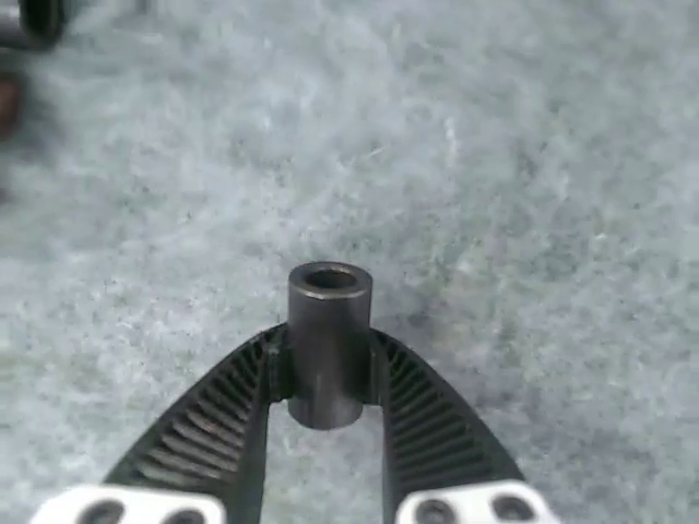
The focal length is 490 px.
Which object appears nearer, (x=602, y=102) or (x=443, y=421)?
(x=443, y=421)

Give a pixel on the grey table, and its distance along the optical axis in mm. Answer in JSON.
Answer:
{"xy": [524, 164], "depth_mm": 131}

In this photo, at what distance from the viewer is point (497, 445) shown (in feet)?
0.287

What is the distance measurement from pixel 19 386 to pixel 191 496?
88 mm

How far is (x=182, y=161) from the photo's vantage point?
12.7 centimetres

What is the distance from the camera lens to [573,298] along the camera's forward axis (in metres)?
0.138

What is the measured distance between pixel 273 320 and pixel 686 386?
0.122 m

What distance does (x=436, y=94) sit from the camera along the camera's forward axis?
0.417 feet

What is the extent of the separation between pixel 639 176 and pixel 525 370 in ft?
0.201

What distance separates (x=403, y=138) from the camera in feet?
0.422

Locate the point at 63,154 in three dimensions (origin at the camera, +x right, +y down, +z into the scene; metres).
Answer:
(-0.071, -0.026, 0.125)

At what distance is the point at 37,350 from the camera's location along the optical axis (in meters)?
0.133

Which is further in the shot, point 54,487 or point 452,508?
point 54,487

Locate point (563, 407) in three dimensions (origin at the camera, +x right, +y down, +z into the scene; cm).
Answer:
(6.3, 4.3, 14.3)

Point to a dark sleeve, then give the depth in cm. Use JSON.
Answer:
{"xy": [329, 311], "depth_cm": 10.4}

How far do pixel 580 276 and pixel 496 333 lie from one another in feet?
0.091

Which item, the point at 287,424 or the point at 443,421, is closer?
the point at 443,421

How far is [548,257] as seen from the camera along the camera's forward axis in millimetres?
135

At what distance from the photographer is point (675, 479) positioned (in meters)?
0.149
